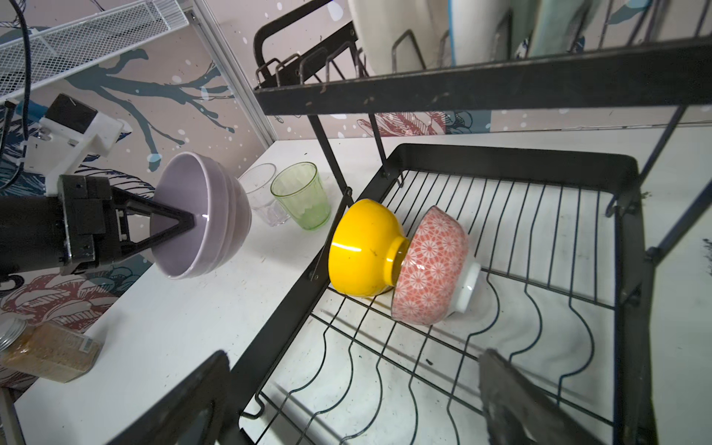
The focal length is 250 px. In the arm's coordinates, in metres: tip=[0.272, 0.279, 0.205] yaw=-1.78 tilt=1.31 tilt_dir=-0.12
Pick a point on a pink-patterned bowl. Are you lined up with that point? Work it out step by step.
Pink-patterned bowl: pixel (436, 255)
Where the gripper would land if lowered vertically: (421, 444)
Offset right in the image: about 0.047 m
Offset up in the image: about 0.099 m
Image right, in the arm's axes = (cos(yaw), sin(yaw)) = (cos(-1.78), sin(-1.78)) = (-0.208, -0.978)
Image up, in the arm's axes = (-sin(yaw), cos(yaw)) = (0.978, -0.208)
Move = offset right * image right + offset up * image up = 0.047 * (-0.208, -0.978) + 0.099 * (0.978, -0.208) = (0.087, -0.067) m
Goal = tip + move = (0.272, 0.279) + (0.087, -0.067) = (0.359, 0.212) m
Distance to move = sqrt(0.087^2 + (-0.067)^2) = 0.110 m
Lined up (within 0.02 m)? 0.110 >= 0.02, so no
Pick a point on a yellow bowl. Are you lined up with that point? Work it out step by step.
Yellow bowl: pixel (369, 243)
Where the gripper would land if lowered vertically: (421, 444)
Offset right in the image: about -0.010 m
Offset up in the image: about 0.135 m
Image right, in the arm's axes = (cos(yaw), sin(yaw)) = (cos(-1.78), sin(-1.78)) = (-0.208, -0.978)
Image up, in the arm's axes = (-sin(yaw), cos(yaw)) = (0.978, -0.208)
Move = offset right * image right + offset up * image up = -0.010 * (-0.208, -0.978) + 0.135 * (0.978, -0.208) = (0.134, -0.018) m
Goal = tip + move = (0.272, 0.279) + (0.134, -0.018) = (0.406, 0.261) m
Distance to move = sqrt(0.134^2 + (-0.018)^2) = 0.135 m
Lined up (within 0.02 m)? 0.135 >= 0.02, so no
